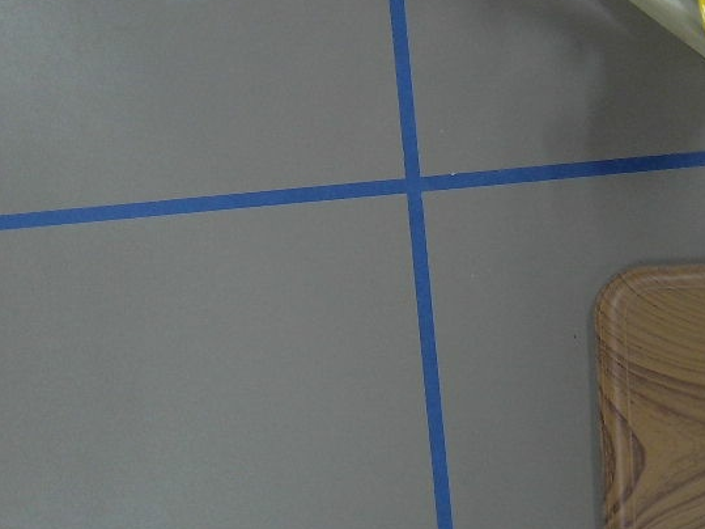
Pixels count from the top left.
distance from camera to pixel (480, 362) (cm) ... 40.5
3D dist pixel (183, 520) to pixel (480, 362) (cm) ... 22.6
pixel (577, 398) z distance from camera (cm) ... 40.3
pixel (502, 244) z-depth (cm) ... 40.4
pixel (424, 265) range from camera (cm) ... 40.5
